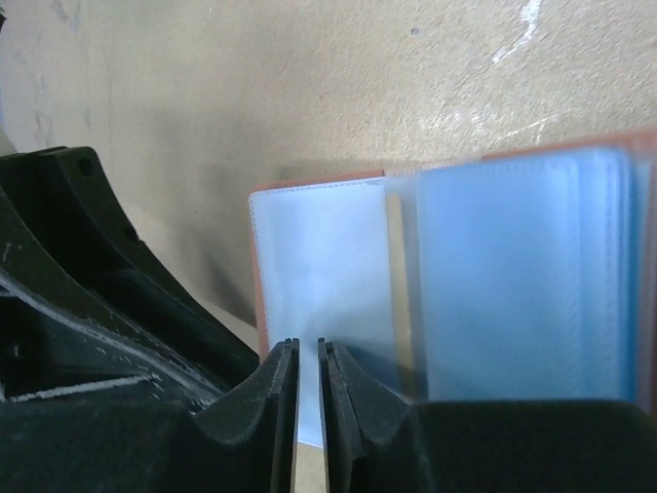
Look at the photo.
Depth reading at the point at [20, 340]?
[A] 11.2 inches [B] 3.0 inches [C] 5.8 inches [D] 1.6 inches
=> C
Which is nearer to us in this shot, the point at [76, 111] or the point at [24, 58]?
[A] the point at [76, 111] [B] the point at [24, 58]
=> A
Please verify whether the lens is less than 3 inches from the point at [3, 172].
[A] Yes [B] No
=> B
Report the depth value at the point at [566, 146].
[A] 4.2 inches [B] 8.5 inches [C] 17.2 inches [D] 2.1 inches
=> A
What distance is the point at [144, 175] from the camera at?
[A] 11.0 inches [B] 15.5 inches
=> A
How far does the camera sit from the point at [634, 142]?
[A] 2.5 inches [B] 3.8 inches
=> B
